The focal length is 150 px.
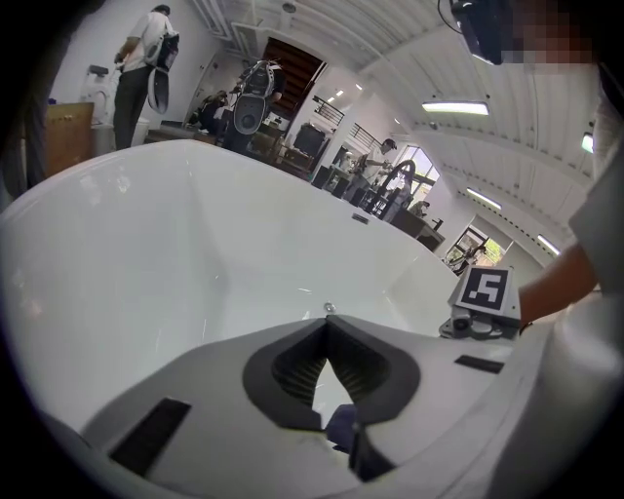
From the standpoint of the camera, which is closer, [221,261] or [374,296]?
[221,261]

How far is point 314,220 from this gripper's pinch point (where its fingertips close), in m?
0.488

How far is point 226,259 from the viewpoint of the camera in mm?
538

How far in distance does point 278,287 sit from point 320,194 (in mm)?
453

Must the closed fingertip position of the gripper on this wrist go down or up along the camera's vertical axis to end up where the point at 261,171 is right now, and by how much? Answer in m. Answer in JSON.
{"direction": "up", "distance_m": 0.292}

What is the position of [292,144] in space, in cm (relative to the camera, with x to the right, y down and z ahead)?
(-47.1, -185.9, 239.0)

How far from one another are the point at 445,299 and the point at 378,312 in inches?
17.20

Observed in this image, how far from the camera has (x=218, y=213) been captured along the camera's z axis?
448 mm

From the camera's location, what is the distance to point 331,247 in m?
0.660

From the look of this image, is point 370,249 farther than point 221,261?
Yes

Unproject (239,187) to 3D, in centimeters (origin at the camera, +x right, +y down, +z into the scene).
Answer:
(-25.8, -18.9, 43.0)

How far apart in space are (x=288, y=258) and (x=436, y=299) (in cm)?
94.1

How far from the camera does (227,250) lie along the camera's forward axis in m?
0.526

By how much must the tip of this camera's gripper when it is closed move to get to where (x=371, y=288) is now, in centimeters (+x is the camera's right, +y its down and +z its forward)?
(34.3, 23.4, 80.8)

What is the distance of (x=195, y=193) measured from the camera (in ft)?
1.223

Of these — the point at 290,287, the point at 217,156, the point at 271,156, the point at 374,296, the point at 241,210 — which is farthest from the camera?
the point at 271,156

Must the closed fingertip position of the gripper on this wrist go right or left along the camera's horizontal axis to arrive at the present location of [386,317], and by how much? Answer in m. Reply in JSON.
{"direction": "right", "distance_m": 0.445}

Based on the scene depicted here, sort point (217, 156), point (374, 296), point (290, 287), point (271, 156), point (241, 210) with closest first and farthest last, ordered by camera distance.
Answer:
point (217, 156), point (241, 210), point (290, 287), point (374, 296), point (271, 156)

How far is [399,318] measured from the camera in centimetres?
91.1

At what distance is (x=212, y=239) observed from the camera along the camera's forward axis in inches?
18.64

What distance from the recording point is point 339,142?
2318 mm

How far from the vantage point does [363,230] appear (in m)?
0.659

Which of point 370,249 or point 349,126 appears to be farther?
point 349,126

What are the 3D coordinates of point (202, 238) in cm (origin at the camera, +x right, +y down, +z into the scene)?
(-41.5, -2.6, 44.8)

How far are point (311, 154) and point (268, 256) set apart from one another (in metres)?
2.619

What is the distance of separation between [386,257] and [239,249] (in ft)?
2.456

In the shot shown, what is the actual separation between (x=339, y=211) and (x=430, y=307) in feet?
2.845
